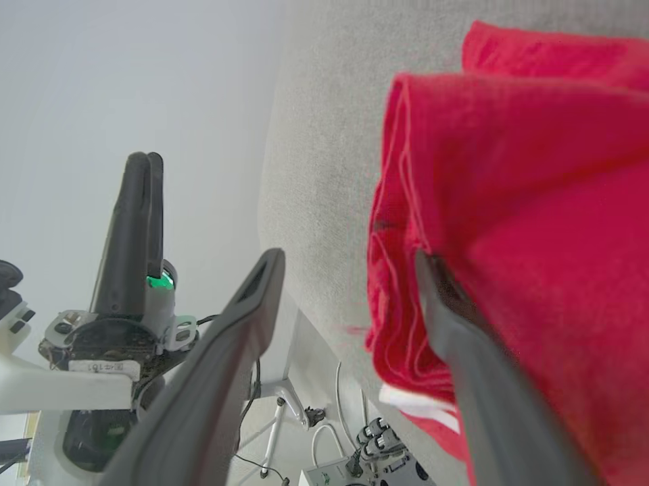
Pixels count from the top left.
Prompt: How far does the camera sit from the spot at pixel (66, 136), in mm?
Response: 561mm

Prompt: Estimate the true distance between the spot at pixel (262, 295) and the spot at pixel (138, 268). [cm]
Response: 12.8cm

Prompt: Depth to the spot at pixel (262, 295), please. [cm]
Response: 8.7cm

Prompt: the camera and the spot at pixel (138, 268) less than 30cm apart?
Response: Yep

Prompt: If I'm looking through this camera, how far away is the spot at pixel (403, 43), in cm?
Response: 20.2cm

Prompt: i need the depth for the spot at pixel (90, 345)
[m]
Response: 0.178m

